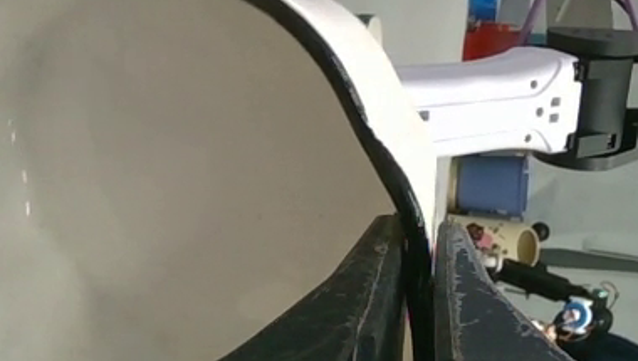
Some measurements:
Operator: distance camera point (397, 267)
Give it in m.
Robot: 0.116 m.
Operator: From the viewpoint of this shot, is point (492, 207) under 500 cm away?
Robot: Yes.
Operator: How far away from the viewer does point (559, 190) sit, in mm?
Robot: 2830 mm.
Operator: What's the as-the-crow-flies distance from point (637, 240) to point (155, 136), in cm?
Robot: 287.7 cm.
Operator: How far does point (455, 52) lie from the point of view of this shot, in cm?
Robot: 261.2 cm.
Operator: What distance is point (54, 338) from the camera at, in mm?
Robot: 206 mm.
